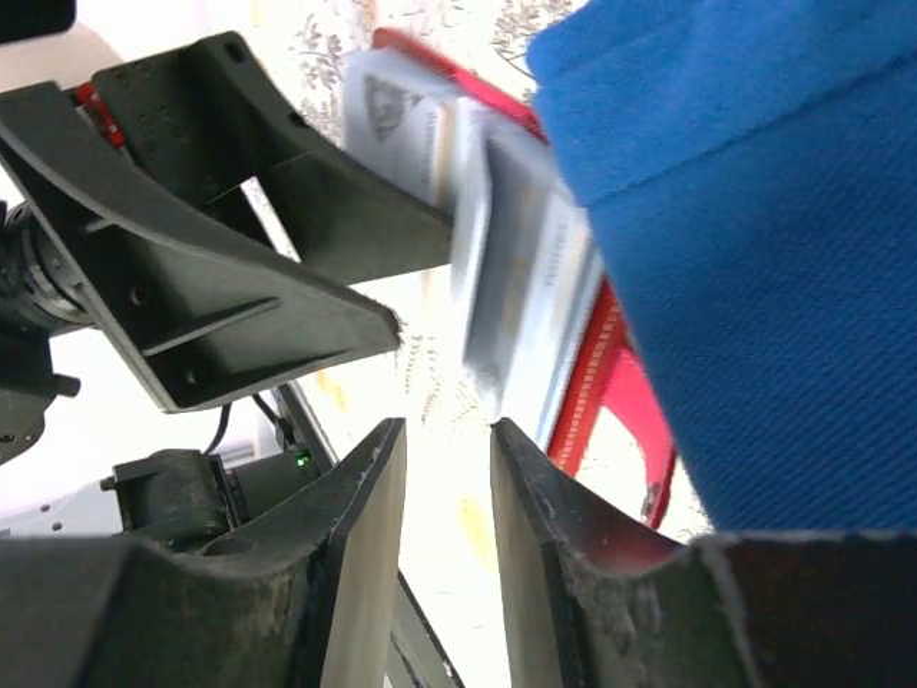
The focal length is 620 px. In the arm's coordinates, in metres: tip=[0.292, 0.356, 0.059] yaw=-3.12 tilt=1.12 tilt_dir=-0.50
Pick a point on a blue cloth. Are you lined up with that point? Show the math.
Blue cloth: pixel (800, 139)
Where the gripper would land, going straight down: (609, 380)
Offset right in the image: about 0.063 m
Offset up in the image: about 0.070 m
Image right, in the arm's axes = (cos(yaw), sin(yaw)) = (cos(-3.12), sin(-3.12)) = (-1.000, -0.022)
Image up, in the arm's axes = (-sin(yaw), cos(yaw)) = (0.022, -1.000)
Move = offset right * image right + offset up * image up = 0.063 * (-1.000, -0.022) + 0.070 * (0.022, -1.000) = (-0.061, -0.071) m
New position = tip + move = (0.292, 0.356) + (-0.061, -0.071) = (0.231, 0.285) m
Distance to move = sqrt((-0.061)^2 + (-0.071)^2) = 0.094 m
Lined up (within 0.02 m)? 0.094 >= 0.02, so no
